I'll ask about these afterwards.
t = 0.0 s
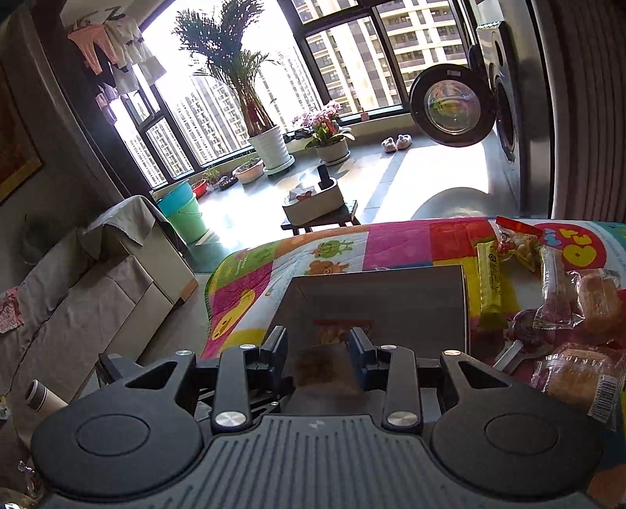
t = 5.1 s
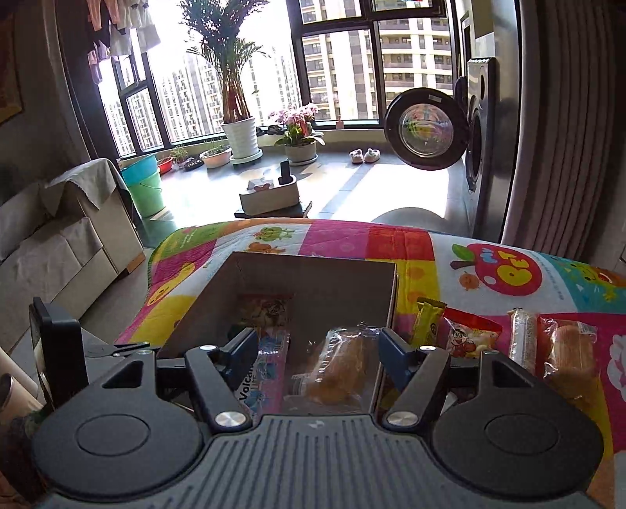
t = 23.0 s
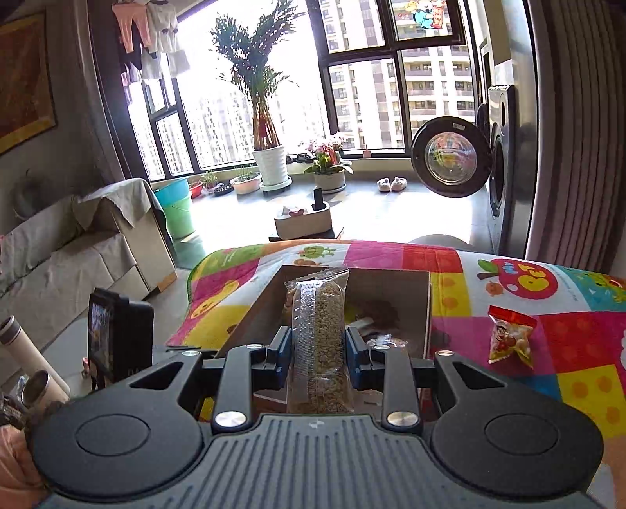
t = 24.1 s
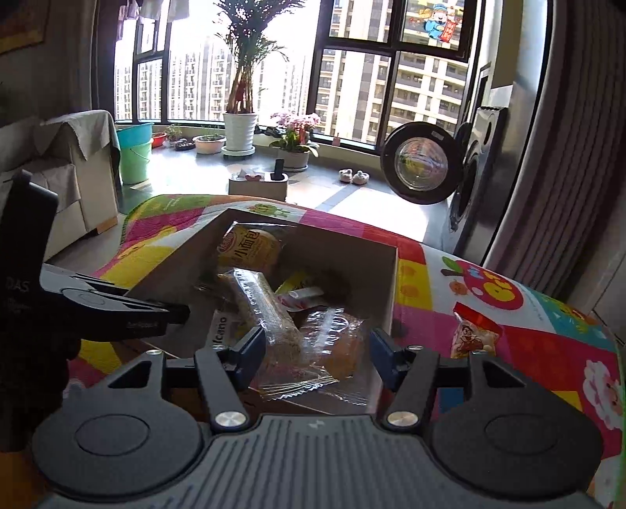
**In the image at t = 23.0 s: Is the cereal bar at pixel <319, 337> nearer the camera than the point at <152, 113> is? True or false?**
True.

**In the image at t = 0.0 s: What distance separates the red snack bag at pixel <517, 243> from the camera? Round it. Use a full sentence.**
The picture puts the red snack bag at pixel <517, 243> at a depth of 0.31 m.

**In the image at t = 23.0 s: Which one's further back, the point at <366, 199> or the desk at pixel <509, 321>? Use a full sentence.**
Between the point at <366, 199> and the desk at pixel <509, 321>, the object deeper in the scene is the point at <366, 199>.

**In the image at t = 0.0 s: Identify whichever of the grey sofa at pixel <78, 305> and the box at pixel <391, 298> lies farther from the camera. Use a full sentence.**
Of the grey sofa at pixel <78, 305> and the box at pixel <391, 298>, the one with the larger depth is the grey sofa.

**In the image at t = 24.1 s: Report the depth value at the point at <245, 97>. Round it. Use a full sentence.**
From the lens, the point at <245, 97> is about 2.29 m away.

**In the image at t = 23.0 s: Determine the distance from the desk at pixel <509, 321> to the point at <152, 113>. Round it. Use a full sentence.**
In the real scene, the desk at pixel <509, 321> and the point at <152, 113> are separated by 4.54 m, point to point.

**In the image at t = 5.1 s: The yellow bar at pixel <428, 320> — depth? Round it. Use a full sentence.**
The distance from the camera to the yellow bar at pixel <428, 320> is 0.29 m.

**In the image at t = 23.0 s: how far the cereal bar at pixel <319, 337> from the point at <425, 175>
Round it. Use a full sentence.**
A straight line from the cereal bar at pixel <319, 337> to the point at <425, 175> would be 1.77 m long.

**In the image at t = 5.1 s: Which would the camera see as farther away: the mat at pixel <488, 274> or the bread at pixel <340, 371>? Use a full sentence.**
Out of the mat at pixel <488, 274> and the bread at pixel <340, 371>, the one further from the camera is the mat.

